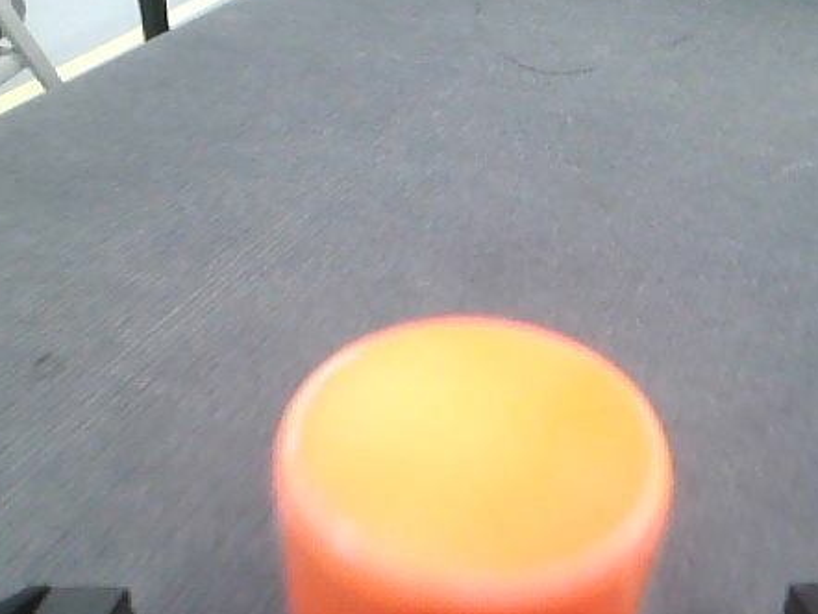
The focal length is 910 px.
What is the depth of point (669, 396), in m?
0.195
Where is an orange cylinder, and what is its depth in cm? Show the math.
Pixel: (470, 470)
Edge pixels: (287, 589), (643, 589)
Size in pixels = 643 - 287 = 356 px
Actual size: about 3.6 cm
Distance from the camera = focal length * actual size / size in pixels = 910 * 3.6 / 356 = 9.2 cm
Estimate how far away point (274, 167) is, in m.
0.261
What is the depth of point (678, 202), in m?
0.256
